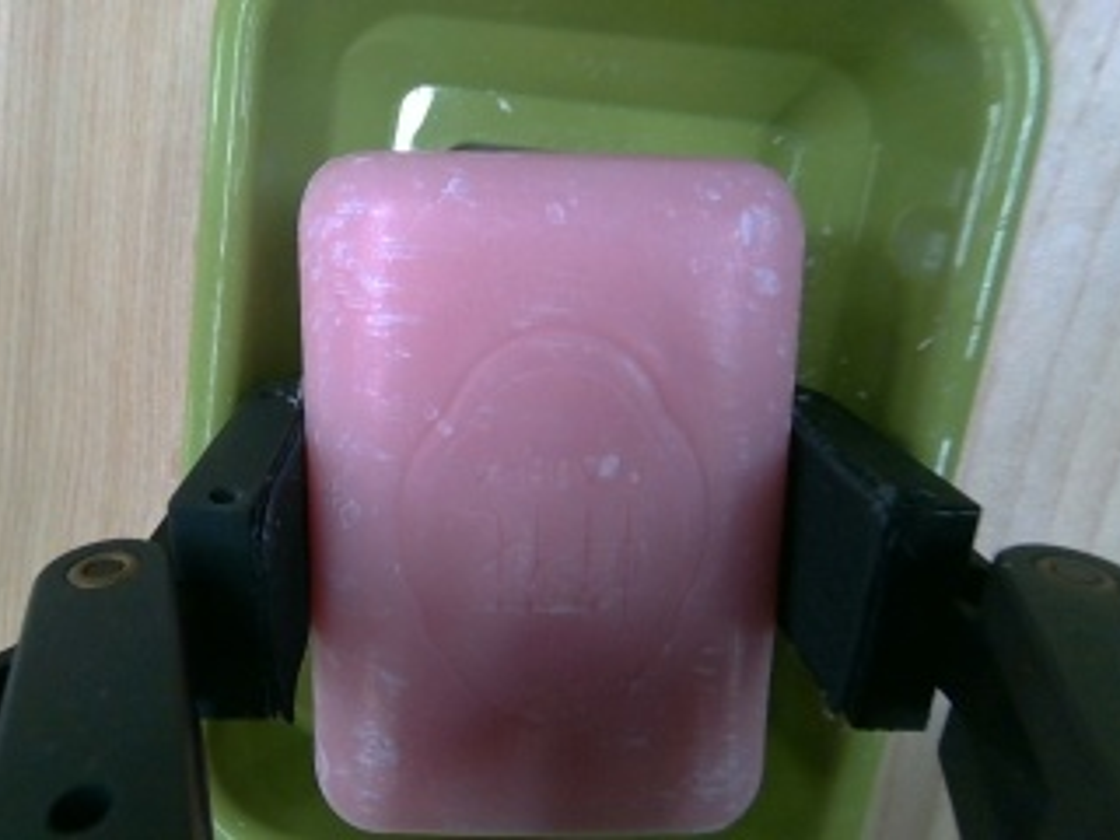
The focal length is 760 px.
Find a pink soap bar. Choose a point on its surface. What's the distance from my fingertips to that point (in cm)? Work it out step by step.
Where the fingertips would meet: at (524, 463), depth ≈ 11.2 cm
Pink soap bar: at (551, 295), depth ≈ 7.7 cm
Forward = object depth - fingertip depth = 7.7 - 11.2 = -3.5 cm
Right of the fingertips ≈ -0.1 cm
Down from the fingertips ≈ -1.9 cm
Total distance = sqrt(forward^2 + right^2 + down^2) = sqrt((-3.5)^2 + (-0.1)^2 + (-1.9)^2) = 4.0 cm
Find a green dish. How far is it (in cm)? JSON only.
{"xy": [873, 96], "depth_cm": 9.7}
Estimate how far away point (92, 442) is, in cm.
13.8
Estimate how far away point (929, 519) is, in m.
0.070
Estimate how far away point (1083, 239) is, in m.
0.114
